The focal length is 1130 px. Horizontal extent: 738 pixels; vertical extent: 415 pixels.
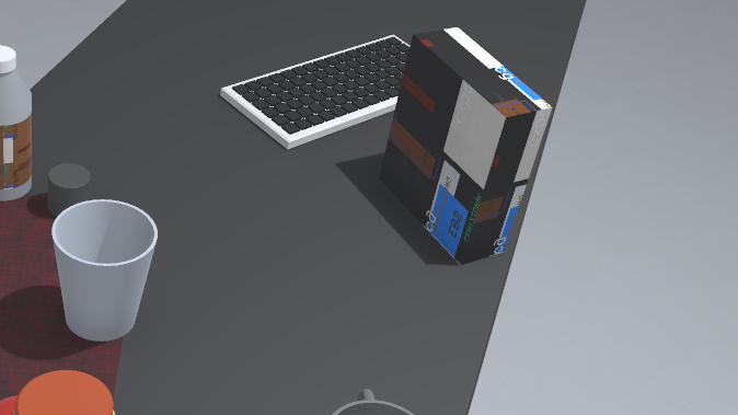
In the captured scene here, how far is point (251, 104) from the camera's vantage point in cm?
136.3

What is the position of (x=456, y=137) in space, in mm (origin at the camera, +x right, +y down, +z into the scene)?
(90, -73, 1173)

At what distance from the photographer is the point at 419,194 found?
4.101 ft

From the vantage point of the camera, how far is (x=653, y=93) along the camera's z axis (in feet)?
9.451

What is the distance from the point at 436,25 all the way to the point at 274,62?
28.6 cm

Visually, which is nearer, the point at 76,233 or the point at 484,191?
the point at 76,233

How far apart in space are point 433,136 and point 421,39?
0.103 meters

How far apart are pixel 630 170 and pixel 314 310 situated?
1.605 m

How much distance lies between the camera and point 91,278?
38.11 inches

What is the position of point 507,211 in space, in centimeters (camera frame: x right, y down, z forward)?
(14.7, 0.5, 120.1)

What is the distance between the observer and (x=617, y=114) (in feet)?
9.067

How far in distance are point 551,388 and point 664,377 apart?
0.228 metres

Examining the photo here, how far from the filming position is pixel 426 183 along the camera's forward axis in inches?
48.62

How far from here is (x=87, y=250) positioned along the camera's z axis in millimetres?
1043

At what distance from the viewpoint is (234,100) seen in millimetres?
1369
